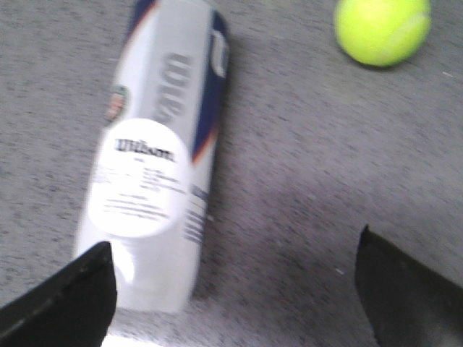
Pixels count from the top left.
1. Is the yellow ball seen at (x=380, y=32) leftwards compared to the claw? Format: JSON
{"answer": false}
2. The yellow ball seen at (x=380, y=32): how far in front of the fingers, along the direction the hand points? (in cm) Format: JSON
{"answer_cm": 18.6}
